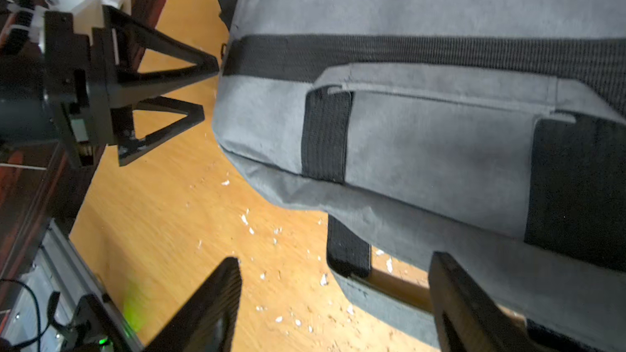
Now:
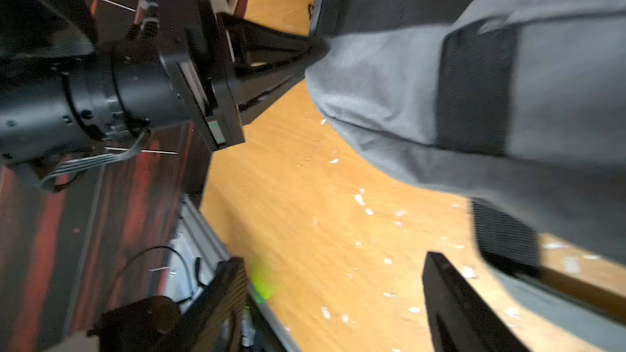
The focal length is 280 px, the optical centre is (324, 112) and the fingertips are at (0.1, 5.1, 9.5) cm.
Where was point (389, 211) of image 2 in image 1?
[268, 230]
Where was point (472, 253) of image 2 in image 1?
[325, 262]
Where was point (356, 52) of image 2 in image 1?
[248, 92]
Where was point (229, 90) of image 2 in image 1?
[106, 93]
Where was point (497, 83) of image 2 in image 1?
[340, 130]
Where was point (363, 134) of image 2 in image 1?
[250, 164]
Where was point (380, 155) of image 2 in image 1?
[260, 181]
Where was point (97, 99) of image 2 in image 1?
out of view
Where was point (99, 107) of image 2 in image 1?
out of view
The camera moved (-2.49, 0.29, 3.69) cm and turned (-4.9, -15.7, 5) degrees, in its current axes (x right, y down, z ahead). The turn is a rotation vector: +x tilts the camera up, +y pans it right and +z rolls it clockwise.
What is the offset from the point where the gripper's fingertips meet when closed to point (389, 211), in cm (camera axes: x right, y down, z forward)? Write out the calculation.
Match in image 1: (268, 230)
Lens distortion: small
Corrected for the turn = (268, 230) rotated by (4.9, 15.7, -5) degrees = (355, 202)
Parallax in x = 355 - 389 = -34 px
Pixels from centre = 355 - 324 = 31 px
Depth = (focal length * move right - pixels from centre * move ahead) / parallax = (280 * (-2.49) - 31 * 3.69) / (-34) = (-697.2 - 114.39) / (-34) = -811.59 / (-34) = 23.9 cm
Right of the camera: about 5.6 cm
Down from the camera: about 7.9 cm
From the fingertips = (right, down, depth) - fingertips = (5.6, 7.9, 23.9) - (0.1, 5.1, 9.5) = (5.5, 2.8, 14.4) cm
Between the fingers? no
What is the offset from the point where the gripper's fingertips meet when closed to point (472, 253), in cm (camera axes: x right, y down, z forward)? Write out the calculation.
Match in image 1: (325, 262)
Lens distortion: small
Corrected for the turn = (325, 262) rotated by (4.9, 15.7, -5) degrees = (414, 234)
Parallax in x = 414 - 472 = -58 px
Pixels from centre = 414 - 324 = 90 px
Depth = (focal length * move right - pixels from centre * move ahead) / parallax = (280 * (-2.49) - 90 * 3.69) / (-58) = (-697.2 - 332.1) / (-58) = -1029.3 / (-58) = 17.7 cm
Right of the camera: about 9.4 cm
Down from the camera: about 8.4 cm
From the fingertips = (right, down, depth) - fingertips = (9.4, 8.4, 17.7) - (0.1, 5.1, 9.5) = (9.3, 3.3, 8.2) cm
Between the fingers? no
